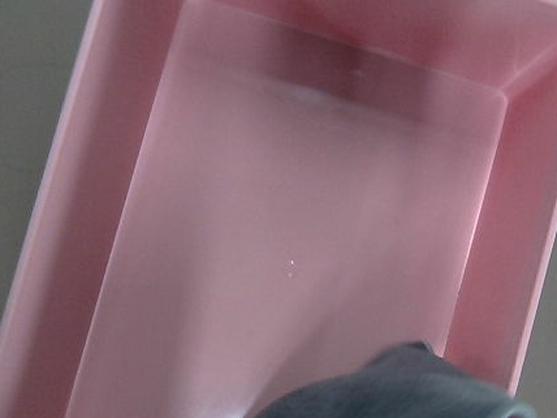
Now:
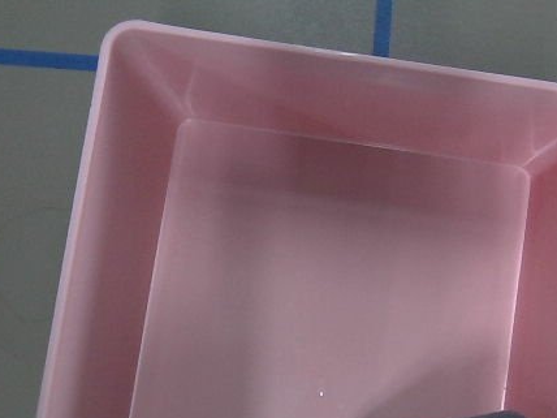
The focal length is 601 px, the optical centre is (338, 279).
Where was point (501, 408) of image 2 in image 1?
[452, 309]
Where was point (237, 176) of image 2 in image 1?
[234, 59]
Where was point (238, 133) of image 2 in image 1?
[240, 18]
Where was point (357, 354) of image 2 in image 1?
[326, 243]
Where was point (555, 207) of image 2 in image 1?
[526, 125]
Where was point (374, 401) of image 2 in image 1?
[336, 288]
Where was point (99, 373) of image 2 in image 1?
[83, 214]
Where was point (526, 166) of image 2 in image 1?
[505, 88]
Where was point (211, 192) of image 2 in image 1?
[207, 70]
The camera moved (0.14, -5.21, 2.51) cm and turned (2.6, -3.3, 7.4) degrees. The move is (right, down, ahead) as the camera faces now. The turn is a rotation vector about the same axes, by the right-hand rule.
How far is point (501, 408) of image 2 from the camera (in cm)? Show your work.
Same point in image 1: (452, 309)
Lens distortion: small
Corrected for the turn = (452, 309) rotated by (-2.6, 3.3, -7.4) degrees = (493, 319)
Shift in y = 319 - 408 = -89 px
Pixels from centre = 319 - 279 = 40 px
Depth = (focal length * move down - pixels from centre * move ahead) / shift = (601 * (-5.21) - 40 * 2.51) / (-89) = (-3131.21 - 100.4) / (-89) = -3231.61 / (-89) = 36.3 cm
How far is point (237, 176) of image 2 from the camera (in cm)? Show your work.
Same point in image 1: (234, 59)
Lens distortion: small
Corrected for the turn = (234, 59) rotated by (-2.6, 3.3, -7.4) degrees = (246, 104)
Shift in y = 104 - 176 = -72 px
Pixels from centre = 104 - 279 = -175 px
Depth = (focal length * move down - pixels from centre * move ahead) / shift = (601 * (-5.21) - (-175) * 2.51) / (-72) = (-3131.21 - (-439.25)) / (-72) = -2691.96 / (-72) = 37.4 cm
